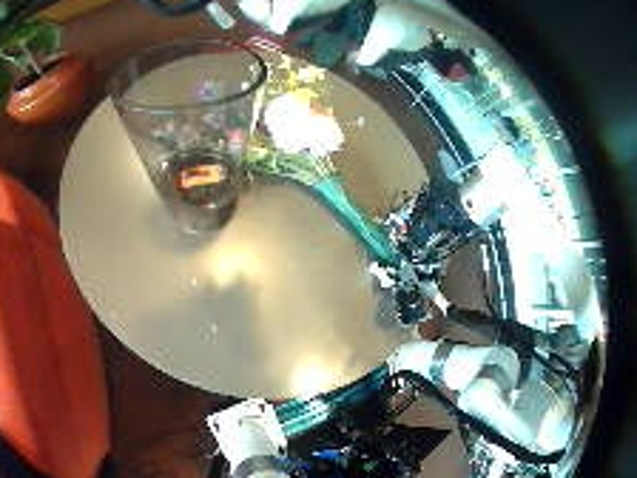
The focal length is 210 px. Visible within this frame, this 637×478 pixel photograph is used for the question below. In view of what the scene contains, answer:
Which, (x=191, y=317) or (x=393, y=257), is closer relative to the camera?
(x=191, y=317)

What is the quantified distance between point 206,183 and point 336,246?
0.928 ft

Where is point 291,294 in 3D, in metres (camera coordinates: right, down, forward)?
(-0.043, 0.094, 0.364)

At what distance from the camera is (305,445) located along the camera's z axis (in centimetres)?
35.6

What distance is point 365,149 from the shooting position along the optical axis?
566mm

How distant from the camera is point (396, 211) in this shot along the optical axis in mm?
399

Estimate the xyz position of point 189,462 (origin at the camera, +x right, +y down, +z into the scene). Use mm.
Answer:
(-578, 1178, 560)

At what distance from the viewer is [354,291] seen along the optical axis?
1.393 feet

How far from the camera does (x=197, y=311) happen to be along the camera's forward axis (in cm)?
28.1

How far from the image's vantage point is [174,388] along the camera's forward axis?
0.675 meters

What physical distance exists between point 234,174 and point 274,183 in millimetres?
193

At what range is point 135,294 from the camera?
0.240 metres

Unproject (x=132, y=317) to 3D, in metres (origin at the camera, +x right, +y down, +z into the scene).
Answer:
(-0.282, 0.106, 0.227)

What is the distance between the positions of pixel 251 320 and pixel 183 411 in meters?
0.927

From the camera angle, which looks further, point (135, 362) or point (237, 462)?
point (135, 362)

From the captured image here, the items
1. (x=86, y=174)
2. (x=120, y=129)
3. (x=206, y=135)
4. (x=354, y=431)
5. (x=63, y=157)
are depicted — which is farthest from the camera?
(x=63, y=157)

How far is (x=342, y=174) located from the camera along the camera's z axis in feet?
1.631

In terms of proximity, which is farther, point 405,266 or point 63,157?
point 63,157

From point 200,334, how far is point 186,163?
253 mm

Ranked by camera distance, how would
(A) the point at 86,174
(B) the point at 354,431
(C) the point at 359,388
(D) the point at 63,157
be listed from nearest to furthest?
(A) the point at 86,174
(B) the point at 354,431
(C) the point at 359,388
(D) the point at 63,157

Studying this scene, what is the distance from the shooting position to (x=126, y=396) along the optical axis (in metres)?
0.529

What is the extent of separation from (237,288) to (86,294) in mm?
266

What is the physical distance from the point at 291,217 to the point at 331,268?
0.118 meters
